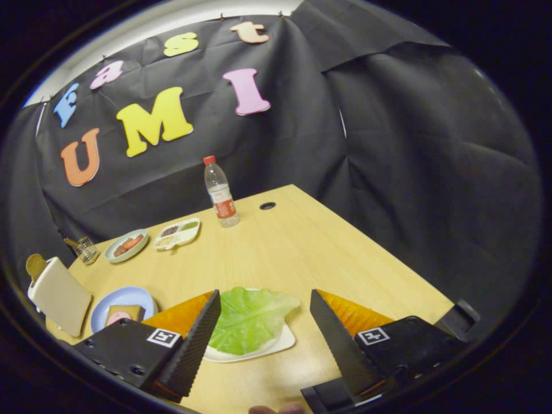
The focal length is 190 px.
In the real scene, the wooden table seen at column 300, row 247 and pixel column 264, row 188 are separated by 0.587 m, point to point.
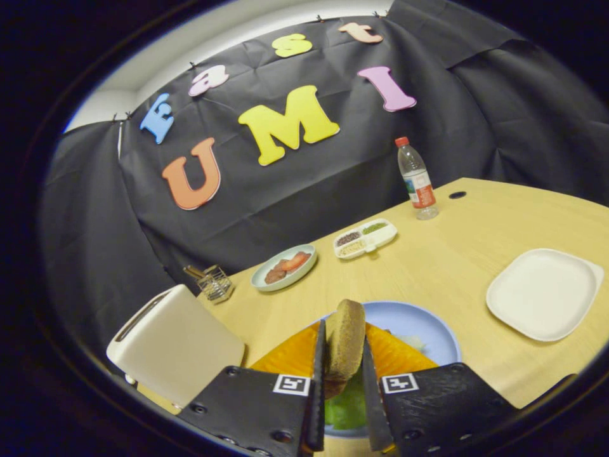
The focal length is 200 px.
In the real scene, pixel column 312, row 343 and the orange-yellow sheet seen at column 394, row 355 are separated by 0.048 m, point to point.
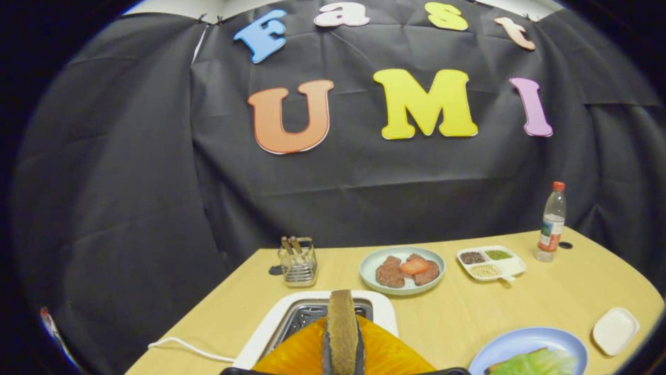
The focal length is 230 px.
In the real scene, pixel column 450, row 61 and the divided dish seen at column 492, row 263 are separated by 0.835 m, point to point.
